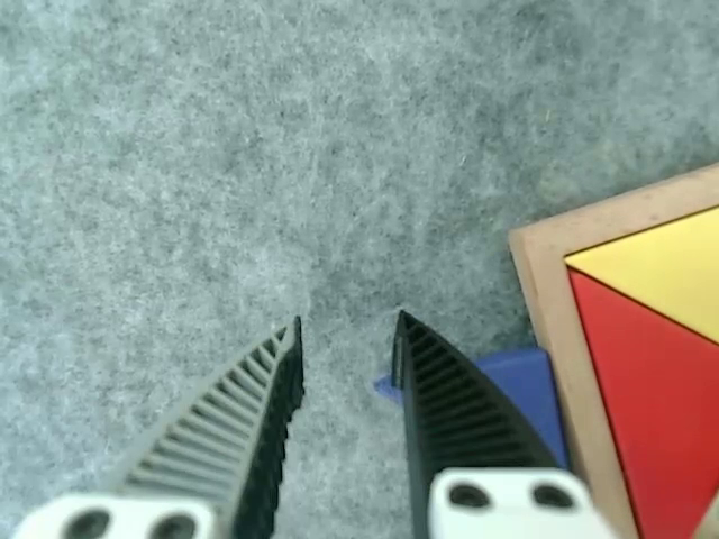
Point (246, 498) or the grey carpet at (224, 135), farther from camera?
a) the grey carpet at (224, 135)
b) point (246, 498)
a) the grey carpet at (224, 135)
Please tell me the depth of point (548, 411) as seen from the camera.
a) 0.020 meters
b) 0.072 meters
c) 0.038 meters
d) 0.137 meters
d) 0.137 meters
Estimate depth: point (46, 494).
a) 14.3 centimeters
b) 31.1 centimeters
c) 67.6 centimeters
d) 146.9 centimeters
a) 14.3 centimeters
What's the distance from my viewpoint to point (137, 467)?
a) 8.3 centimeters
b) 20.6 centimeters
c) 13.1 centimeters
a) 8.3 centimeters
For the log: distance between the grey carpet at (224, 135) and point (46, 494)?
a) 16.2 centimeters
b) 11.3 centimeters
b) 11.3 centimeters
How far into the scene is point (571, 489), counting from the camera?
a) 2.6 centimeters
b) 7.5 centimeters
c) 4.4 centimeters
b) 7.5 centimeters
